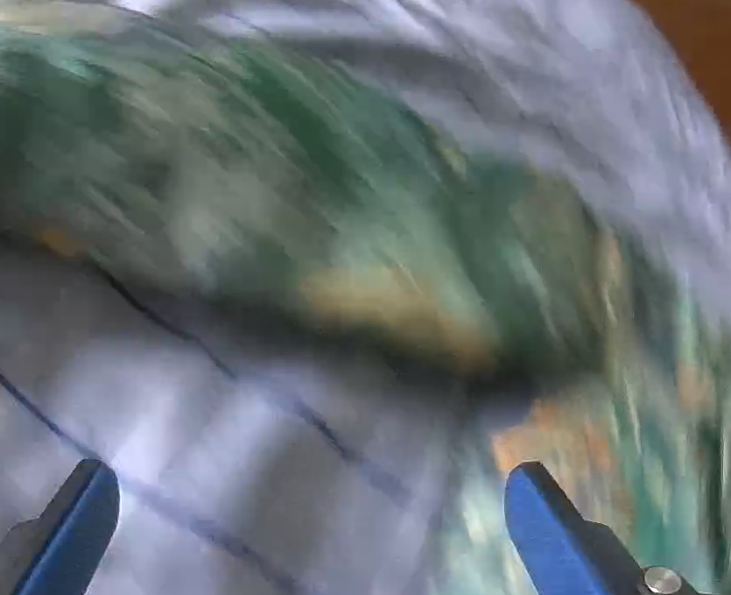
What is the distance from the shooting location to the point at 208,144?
0.17 meters

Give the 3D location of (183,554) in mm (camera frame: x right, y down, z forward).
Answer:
(-49, 71, 132)

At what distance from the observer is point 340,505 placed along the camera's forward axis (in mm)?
163

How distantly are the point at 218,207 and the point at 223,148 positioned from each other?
2.3 cm

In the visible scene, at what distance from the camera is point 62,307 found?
0.15 metres

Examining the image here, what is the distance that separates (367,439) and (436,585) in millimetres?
56

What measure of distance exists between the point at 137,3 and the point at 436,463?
0.924 ft

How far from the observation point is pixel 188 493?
5.62 inches

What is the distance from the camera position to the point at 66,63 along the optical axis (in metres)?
0.15

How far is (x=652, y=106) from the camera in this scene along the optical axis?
1.26 m

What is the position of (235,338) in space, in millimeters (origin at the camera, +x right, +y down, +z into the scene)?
(-44, 14, 181)

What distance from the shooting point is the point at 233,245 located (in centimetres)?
17.2

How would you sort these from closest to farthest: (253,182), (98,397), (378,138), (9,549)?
1. (9,549)
2. (98,397)
3. (253,182)
4. (378,138)

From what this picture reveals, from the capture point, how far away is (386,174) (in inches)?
8.83

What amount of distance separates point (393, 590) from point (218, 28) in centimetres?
29.4

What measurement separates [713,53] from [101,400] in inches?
81.40

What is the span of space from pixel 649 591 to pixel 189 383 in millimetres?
141

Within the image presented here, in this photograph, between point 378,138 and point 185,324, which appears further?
point 378,138

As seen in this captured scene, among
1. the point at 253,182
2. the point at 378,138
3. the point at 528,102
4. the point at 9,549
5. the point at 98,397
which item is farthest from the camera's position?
the point at 528,102

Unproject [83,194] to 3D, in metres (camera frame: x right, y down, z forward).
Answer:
(-0.086, -0.033, 0.150)

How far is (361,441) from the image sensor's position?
18.0cm

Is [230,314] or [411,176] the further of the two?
[411,176]

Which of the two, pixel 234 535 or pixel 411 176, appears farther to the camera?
pixel 411 176
